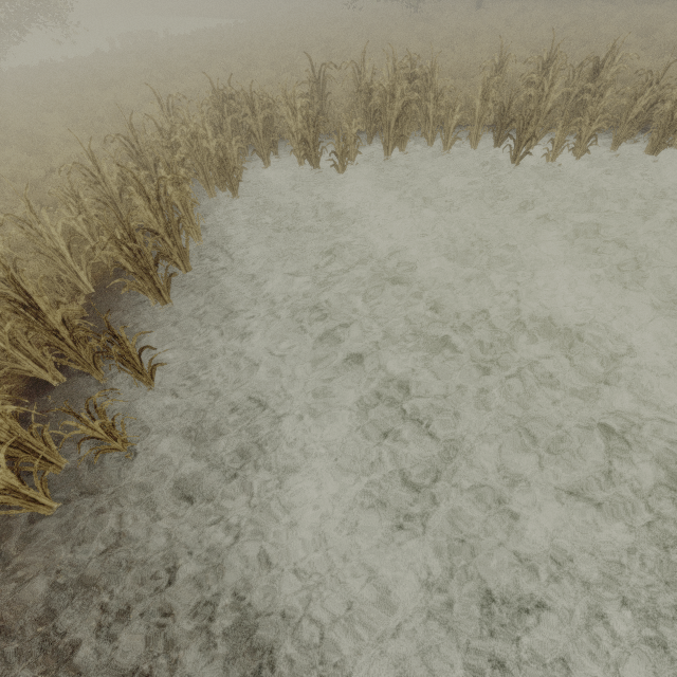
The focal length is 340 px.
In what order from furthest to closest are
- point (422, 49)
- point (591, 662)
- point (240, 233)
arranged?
point (422, 49)
point (240, 233)
point (591, 662)

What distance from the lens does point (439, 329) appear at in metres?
5.34

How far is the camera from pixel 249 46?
2000cm

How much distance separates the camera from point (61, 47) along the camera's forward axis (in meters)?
32.7

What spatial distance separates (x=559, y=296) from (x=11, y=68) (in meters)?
33.9

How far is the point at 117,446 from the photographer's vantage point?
4.05 m

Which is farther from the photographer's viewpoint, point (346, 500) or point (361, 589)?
point (346, 500)

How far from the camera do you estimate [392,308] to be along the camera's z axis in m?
5.70

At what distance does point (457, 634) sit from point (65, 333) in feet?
17.5

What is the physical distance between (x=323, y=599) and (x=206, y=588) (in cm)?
113

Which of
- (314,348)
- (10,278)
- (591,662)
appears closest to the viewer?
(591,662)

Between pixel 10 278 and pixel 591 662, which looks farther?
pixel 10 278

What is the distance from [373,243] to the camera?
22.8ft

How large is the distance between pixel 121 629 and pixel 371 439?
300cm

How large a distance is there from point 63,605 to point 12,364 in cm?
304

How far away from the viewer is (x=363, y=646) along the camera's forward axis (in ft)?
9.68

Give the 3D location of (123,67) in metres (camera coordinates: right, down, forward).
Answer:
(-11.72, -14.77, 18.42)

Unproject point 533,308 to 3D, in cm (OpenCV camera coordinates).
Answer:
(319, -49, 554)

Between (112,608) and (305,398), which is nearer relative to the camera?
(112,608)

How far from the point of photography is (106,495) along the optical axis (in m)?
3.89

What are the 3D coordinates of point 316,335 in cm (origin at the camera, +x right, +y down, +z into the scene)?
(-34, -4, 536)

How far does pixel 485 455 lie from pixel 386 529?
4.75 feet

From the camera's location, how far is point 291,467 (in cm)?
401
